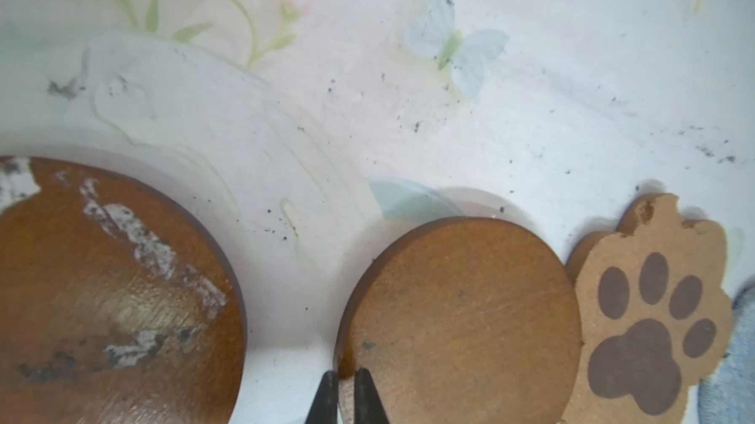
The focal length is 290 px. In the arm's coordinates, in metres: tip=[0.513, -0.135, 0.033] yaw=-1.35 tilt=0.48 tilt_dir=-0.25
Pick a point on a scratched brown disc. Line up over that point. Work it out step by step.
Scratched brown disc: at (460, 326)
Spot straight below the gripper: (334, 364)
Offset right in the image ≈ 0.048 m
Offset up in the image ≈ 0.014 m
Image right, in the arm's axes = (cos(yaw), sin(yaw)) = (cos(-1.35), sin(-1.35)) = (0.219, -0.976)
Image up, in the arm's axes = (-sin(yaw), cos(yaw)) = (0.976, 0.219)
Move = offset right * image right + offset up * image up = 0.048 * (0.219, -0.976) + 0.014 * (0.976, 0.219) = (0.024, -0.044) m
New position = tip + move = (0.513, -0.135) + (0.024, -0.044) = (0.537, -0.179) m
Distance to move = sqrt(0.024^2 + (-0.044)^2) = 0.050 m
Lined up already (within 0.02 m)? 0.050 >= 0.02, so no
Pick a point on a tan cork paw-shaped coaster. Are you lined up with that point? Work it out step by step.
Tan cork paw-shaped coaster: at (646, 271)
Spot straight below the gripper: (334, 364)
Offset right in the image ≈ 0.156 m
Offset up in the image ≈ 0.028 m
Image right, in the arm's axes = (cos(yaw), sin(yaw)) = (cos(-1.35), sin(-1.35)) = (0.219, -0.976)
Image up, in the arm's axes = (-sin(yaw), cos(yaw)) = (0.976, 0.219)
Move = offset right * image right + offset up * image up = 0.156 * (0.219, -0.976) + 0.028 * (0.976, 0.219) = (0.061, -0.146) m
New position = tip + move = (0.513, -0.135) + (0.061, -0.146) = (0.574, -0.281) m
Distance to move = sqrt(0.061^2 + (-0.146)^2) = 0.158 m
Lined up (within 0.02 m)? 0.158 >= 0.02, so no
